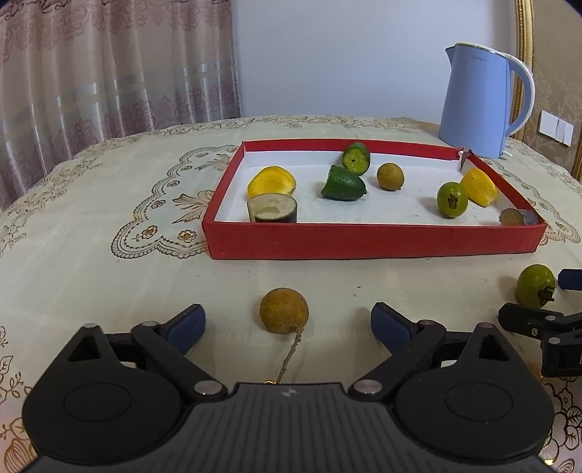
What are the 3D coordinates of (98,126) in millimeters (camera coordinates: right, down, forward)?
(-614, -373, 663)

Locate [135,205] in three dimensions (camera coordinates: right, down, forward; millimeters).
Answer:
(-178, -42, 279)

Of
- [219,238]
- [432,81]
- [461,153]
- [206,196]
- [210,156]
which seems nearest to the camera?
[219,238]

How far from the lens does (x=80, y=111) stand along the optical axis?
60.0cm

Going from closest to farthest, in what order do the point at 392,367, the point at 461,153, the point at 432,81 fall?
the point at 392,367 → the point at 461,153 → the point at 432,81

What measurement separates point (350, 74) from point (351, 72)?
0.010m

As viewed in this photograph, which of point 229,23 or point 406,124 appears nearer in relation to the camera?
point 406,124

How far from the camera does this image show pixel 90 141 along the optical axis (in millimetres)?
665

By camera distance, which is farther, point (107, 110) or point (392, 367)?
point (107, 110)

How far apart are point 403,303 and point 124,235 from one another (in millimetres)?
248

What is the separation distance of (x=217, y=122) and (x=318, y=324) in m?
0.579

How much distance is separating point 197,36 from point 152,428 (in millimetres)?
1320

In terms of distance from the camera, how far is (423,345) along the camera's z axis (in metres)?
0.077

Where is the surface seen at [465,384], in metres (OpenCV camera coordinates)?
(0.046, 0.037, 0.052)

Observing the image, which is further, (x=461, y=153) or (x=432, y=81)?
(x=432, y=81)

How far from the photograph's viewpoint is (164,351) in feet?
0.245

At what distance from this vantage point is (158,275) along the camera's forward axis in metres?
0.187

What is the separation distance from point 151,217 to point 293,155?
0.607ft

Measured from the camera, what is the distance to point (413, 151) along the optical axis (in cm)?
32.6

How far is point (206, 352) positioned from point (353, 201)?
0.194 meters

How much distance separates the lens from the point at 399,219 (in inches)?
9.43

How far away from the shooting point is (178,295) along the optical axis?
172 millimetres

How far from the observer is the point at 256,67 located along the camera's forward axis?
3.632 feet
